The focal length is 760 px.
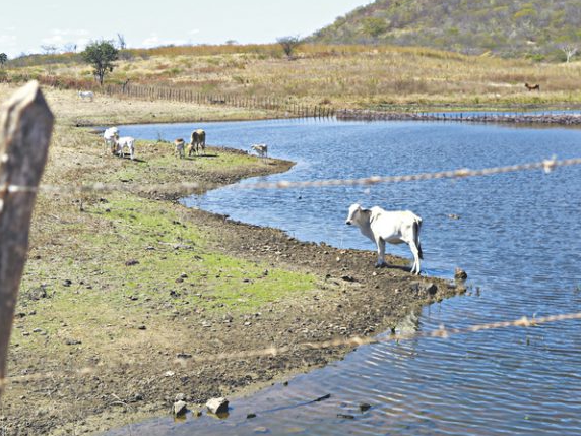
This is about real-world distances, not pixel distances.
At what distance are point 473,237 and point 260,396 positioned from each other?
39.0ft

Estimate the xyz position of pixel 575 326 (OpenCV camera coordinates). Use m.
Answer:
(5.47, 2.09, 14.69)

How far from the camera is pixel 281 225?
77.3 feet

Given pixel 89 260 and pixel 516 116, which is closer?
pixel 89 260

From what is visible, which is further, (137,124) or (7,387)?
(137,124)

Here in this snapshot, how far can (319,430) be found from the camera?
10495 millimetres

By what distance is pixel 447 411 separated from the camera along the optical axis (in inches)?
436

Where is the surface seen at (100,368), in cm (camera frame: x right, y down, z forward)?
(-287, 226, 1136)

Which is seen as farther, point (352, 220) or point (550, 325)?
point (352, 220)

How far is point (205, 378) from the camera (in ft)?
38.4

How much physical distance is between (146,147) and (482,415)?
29.4 m

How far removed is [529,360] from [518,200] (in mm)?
15018

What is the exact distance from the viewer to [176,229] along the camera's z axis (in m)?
20.9

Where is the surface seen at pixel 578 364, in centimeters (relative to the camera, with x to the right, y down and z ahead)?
(482, 245, 1281)

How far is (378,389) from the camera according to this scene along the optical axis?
11.8m

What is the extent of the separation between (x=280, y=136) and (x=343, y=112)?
17.8m

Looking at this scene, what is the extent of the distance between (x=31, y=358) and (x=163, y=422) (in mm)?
2476

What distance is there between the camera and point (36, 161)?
410cm

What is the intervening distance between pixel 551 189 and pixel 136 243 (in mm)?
17854

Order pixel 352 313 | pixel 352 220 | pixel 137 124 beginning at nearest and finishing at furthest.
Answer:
pixel 352 313 → pixel 352 220 → pixel 137 124

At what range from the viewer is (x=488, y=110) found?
68.8 meters

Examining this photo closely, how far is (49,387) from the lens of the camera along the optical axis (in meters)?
10.8

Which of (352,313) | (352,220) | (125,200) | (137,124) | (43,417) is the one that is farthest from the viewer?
(137,124)
